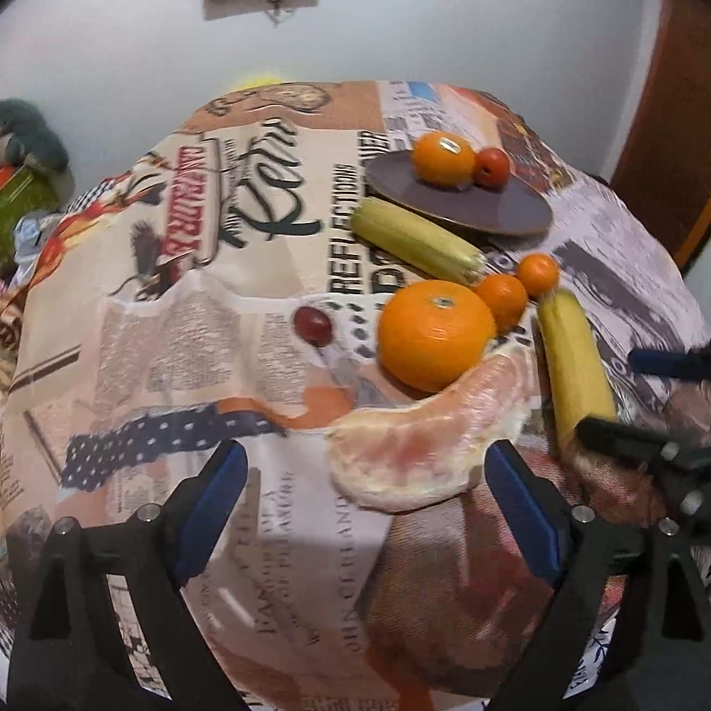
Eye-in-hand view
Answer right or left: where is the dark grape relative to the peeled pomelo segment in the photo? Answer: Left
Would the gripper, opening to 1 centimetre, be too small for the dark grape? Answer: Yes
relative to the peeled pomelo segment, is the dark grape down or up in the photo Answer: Up
